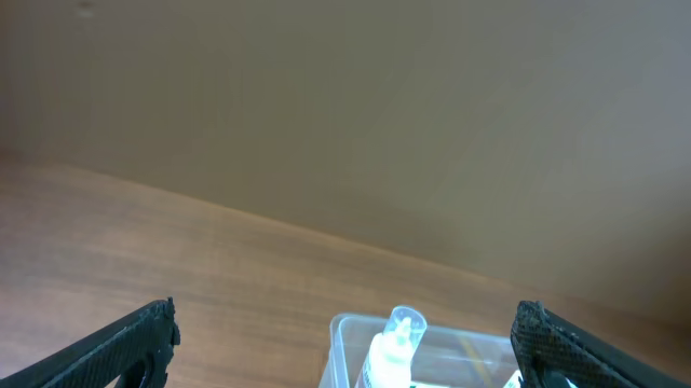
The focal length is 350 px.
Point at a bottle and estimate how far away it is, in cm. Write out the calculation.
Location: (384, 370)
Opposite edges: (372, 343), (411, 358)
Size in pixels = √((411 − 372)² + (358 − 343)²) = 42 px
Real size ≈ 3.5 cm
Distance = focal length × real size ÷ size in pixels = 350 × 3.5 ÷ 42 = 29.2 cm
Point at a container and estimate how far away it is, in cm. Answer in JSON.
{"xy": [464, 359], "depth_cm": 37.8}
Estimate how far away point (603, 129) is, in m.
0.611
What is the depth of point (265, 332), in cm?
40.6
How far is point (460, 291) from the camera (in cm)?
63.9
